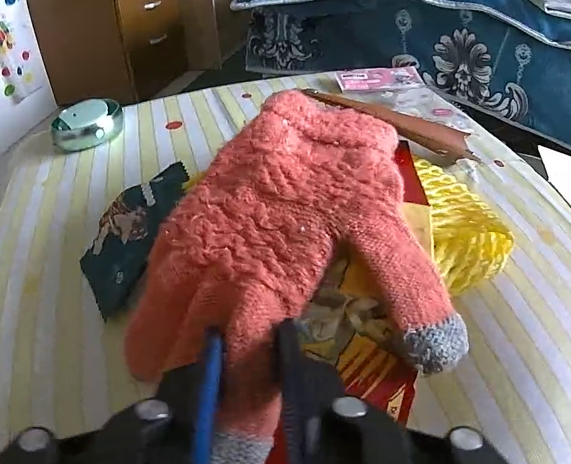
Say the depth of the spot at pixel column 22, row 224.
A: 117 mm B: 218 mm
B: 218 mm
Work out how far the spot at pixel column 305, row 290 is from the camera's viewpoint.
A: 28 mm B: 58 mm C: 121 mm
C: 121 mm
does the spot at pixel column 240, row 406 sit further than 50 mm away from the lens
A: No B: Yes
B: Yes
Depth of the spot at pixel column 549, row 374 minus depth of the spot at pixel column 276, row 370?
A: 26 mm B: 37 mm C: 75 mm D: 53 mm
B: 37 mm
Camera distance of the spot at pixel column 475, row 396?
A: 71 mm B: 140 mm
B: 140 mm
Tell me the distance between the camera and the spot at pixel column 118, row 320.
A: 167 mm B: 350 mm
A: 167 mm
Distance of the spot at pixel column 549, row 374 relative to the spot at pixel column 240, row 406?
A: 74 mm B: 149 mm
B: 149 mm
